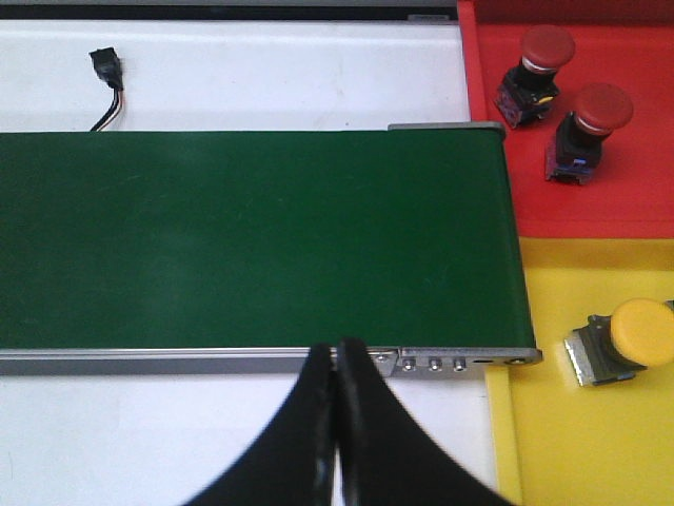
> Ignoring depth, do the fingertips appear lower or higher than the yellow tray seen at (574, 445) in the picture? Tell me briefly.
The fingertips are higher in the picture.
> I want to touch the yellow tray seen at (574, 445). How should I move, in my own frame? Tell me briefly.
Should be 14.7 cm right, 16.5 cm down and 16.7 cm forward.
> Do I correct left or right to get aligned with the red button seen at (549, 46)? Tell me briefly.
right
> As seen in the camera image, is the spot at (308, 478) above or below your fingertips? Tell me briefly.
The spot at (308, 478) appears below the fingertips in the camera image.
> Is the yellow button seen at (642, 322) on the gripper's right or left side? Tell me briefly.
From what I can see, right.
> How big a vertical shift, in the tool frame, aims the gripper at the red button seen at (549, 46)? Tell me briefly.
I'd say 6.9 cm up.
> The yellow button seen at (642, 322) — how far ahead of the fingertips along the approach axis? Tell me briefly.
The yellow button seen at (642, 322): 15.6 cm.
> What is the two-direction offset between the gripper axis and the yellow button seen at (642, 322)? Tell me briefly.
Move 16.5 cm right and 7.1 cm down.
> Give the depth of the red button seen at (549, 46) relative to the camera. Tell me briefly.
37.2 cm or so.
